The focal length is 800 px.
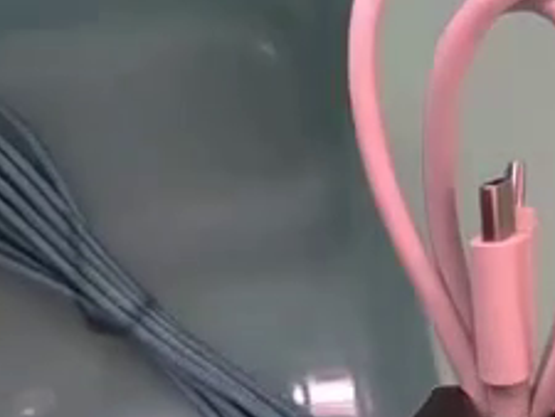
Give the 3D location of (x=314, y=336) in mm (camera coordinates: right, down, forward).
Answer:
(13, 43, 271)

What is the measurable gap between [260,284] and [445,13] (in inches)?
4.56

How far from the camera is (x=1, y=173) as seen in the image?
0.263m

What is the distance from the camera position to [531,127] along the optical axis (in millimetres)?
287

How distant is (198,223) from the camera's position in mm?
269

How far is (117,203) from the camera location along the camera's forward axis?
268mm

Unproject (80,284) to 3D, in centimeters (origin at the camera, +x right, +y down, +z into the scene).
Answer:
(-5.9, 2.4, 26.3)

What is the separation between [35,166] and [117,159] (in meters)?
0.024

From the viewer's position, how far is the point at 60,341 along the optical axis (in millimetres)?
264

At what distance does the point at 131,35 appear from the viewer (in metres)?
0.265

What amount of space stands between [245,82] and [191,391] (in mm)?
101

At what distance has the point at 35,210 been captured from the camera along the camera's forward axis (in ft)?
0.865

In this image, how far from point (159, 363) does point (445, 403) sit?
18.1cm

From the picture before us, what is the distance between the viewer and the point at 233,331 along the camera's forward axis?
0.270 meters

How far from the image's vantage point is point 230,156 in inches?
10.62

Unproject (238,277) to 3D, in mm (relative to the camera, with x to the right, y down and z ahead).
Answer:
(-12, 23, 270)

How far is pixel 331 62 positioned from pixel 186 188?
0.204ft
